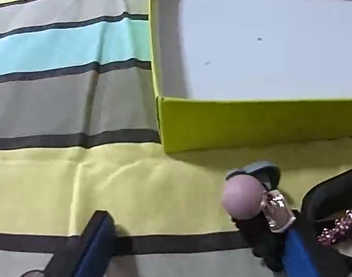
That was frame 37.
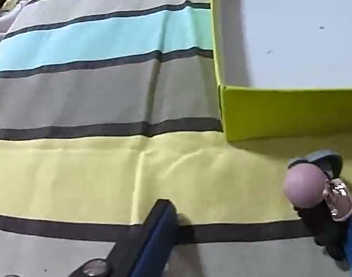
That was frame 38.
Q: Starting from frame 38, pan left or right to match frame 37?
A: Right
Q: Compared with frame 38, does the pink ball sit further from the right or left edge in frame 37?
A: Right
